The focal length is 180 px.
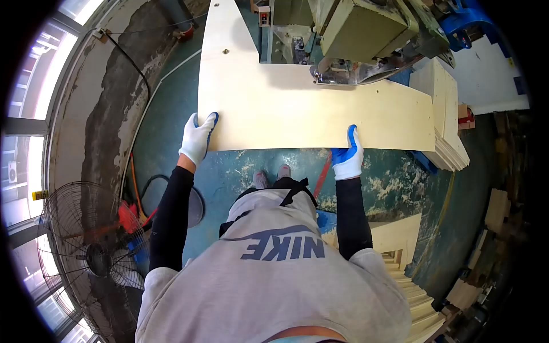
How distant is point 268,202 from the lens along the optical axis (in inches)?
21.90

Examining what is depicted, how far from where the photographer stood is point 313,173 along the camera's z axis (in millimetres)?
1459

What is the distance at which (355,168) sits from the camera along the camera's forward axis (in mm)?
403

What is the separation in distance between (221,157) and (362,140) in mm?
1162

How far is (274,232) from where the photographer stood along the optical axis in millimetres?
330

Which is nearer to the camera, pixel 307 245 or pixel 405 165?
pixel 307 245

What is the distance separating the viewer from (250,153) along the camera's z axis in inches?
55.83

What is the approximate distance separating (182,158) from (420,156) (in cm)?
198.2

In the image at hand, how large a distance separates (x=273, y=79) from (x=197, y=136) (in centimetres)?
23.0

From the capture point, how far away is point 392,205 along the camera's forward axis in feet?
4.882

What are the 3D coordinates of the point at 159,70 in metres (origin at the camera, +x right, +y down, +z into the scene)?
(-1.107, -1.029, 1.242)

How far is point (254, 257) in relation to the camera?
0.839 feet

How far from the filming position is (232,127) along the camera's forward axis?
40.5 cm

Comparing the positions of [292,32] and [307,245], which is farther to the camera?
[292,32]

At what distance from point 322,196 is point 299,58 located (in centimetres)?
113.3

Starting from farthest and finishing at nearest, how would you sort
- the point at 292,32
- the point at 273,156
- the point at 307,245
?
1. the point at 273,156
2. the point at 292,32
3. the point at 307,245

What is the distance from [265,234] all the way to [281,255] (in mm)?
65

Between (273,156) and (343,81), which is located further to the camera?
(273,156)

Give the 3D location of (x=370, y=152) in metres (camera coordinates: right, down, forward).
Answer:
(0.911, -0.201, 1.418)

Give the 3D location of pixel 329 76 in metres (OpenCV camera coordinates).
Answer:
(0.139, -0.233, 0.355)

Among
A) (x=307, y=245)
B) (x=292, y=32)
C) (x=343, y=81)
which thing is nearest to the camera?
(x=307, y=245)

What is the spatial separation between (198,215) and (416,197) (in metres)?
2.314

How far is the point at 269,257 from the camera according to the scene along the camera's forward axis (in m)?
0.258
